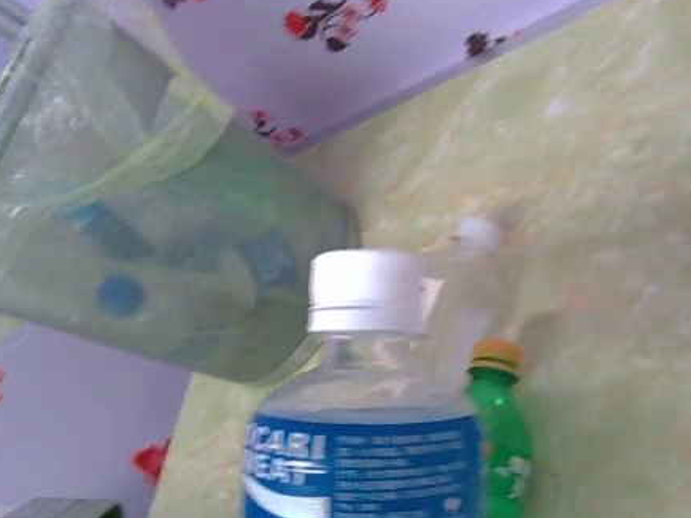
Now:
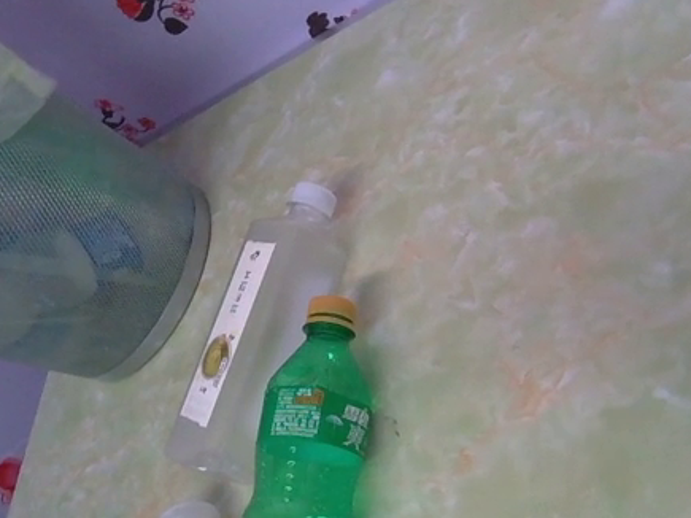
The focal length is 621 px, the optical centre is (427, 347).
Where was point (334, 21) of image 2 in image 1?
[494, 41]
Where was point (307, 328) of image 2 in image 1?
[472, 371]
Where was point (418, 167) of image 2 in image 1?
[589, 207]
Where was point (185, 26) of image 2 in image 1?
[345, 44]
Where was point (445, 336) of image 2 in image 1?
[616, 391]
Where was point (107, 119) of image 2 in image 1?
[259, 129]
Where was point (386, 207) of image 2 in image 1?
[552, 246]
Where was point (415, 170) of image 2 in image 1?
[585, 210]
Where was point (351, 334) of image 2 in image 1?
[515, 380]
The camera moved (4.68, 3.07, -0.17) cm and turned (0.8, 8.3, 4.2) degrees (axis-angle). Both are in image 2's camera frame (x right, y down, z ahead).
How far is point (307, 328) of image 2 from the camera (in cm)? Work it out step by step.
Match in image 1: (472, 371)
Lens distortion: small
Without the rotation = (472, 371) rotated by (-0.8, -8.3, -4.2) degrees = (384, 380)
Parallax in x = 384 - 307 = 77 px
Pixels from centre = 384 - 427 = -43 px
Depth = (focal length × move right - pixels from centre × move ahead) / parallax = (621 × 4.68 - (-43) × (-0.17)) / 77 = (2906.28 - 7.31) / 77 = 2898.97 / 77 = 37.6 cm
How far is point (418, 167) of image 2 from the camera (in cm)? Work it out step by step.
Match in image 1: (589, 207)
Lens distortion: small
Without the rotation = (589, 207) rotated by (-0.8, -8.3, -4.2) degrees = (486, 212)
Parallax in x = 486 - 418 = 68 px
Pixels from centre = 486 - 427 = 59 px
Depth = (focal length × move right - pixels from centre × move ahead) / parallax = (621 × 4.68 - 59 × (-0.17)) / 68 = (2906.28 - (-10.03)) / 68 = 2916.31 / 68 = 42.9 cm
